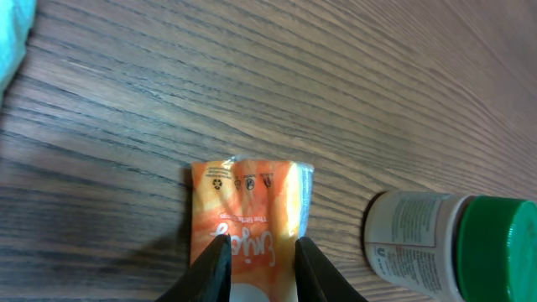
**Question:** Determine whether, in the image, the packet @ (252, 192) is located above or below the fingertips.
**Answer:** above

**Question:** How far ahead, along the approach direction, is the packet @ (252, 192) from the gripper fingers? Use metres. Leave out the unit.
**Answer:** 0.013

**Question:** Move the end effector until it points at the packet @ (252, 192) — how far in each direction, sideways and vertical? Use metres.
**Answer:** left 0.005; up 0.015

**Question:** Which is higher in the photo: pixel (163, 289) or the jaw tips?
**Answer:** the jaw tips

